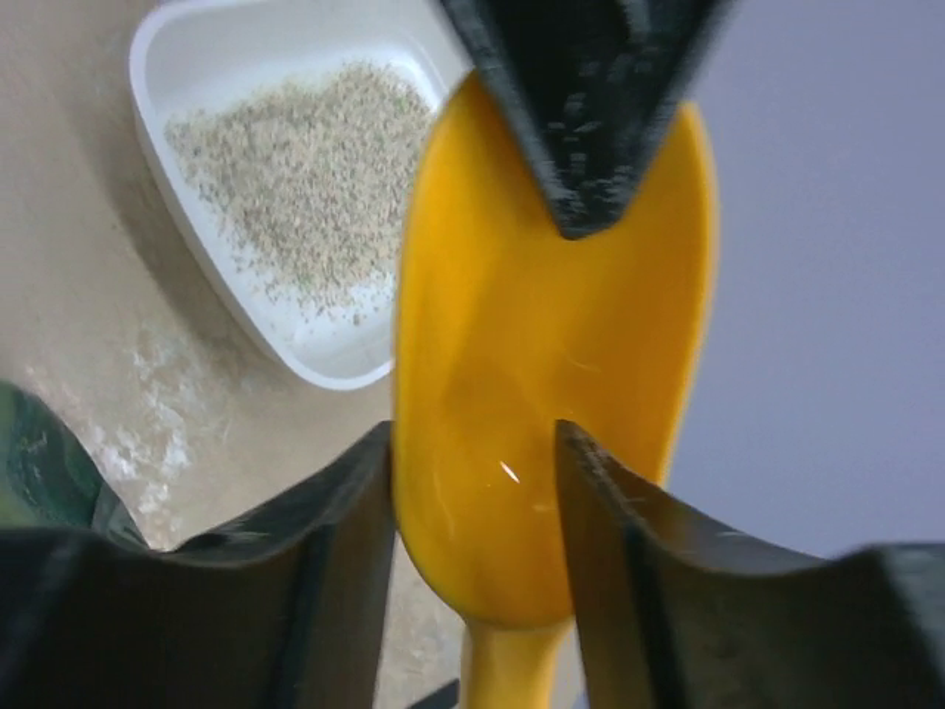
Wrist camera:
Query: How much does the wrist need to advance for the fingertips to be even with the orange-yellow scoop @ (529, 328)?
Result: Roughly 0.7 centimeters
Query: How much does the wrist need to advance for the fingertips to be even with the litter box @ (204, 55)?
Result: Roughly 35.7 centimeters
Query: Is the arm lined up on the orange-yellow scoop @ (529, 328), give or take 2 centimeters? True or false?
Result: False
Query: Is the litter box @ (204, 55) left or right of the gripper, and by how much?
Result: Left: 20.3 centimeters
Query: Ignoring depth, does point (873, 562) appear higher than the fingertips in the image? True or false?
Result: False
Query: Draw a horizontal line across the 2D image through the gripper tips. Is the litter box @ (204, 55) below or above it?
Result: Above
